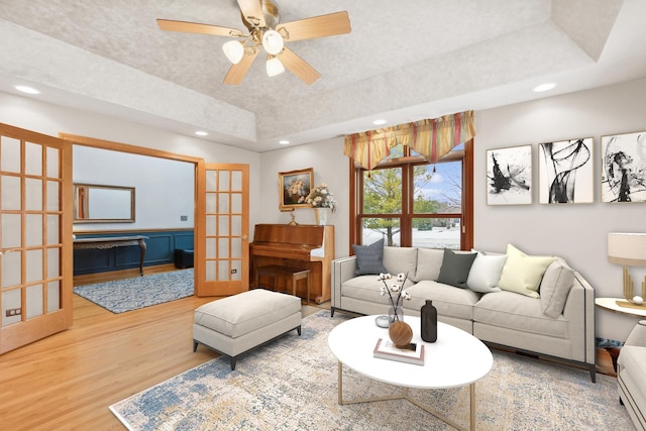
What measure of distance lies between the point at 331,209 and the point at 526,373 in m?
3.01

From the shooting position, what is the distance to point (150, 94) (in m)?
3.42

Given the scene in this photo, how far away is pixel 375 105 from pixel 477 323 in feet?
8.30

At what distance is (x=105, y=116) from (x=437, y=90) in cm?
388

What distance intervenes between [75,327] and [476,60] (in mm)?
5082

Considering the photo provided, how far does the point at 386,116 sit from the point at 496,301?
2.32 metres

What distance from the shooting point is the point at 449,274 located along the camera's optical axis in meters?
3.25

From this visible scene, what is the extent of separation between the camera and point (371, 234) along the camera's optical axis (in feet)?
14.6

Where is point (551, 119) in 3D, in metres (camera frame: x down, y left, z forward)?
(-0.99, -2.35, 3.05)

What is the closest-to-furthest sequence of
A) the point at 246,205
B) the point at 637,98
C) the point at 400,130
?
the point at 637,98 → the point at 400,130 → the point at 246,205

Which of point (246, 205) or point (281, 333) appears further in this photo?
point (246, 205)

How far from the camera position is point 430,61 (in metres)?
3.04

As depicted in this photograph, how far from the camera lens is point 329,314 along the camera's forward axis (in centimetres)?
384

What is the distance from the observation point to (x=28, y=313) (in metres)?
2.96

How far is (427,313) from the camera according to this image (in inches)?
78.7

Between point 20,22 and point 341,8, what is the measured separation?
267 centimetres

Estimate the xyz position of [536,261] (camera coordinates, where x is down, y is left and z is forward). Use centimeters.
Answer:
(44, -201, 279)

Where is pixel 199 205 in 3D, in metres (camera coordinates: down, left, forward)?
(-0.16, 1.95, 4.68)

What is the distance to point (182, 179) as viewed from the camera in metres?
7.50

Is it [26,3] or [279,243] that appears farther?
[279,243]

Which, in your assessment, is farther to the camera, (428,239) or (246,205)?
(246,205)

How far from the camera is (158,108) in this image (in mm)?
3516

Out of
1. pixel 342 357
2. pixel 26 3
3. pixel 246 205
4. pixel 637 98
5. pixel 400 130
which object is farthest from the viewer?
pixel 246 205
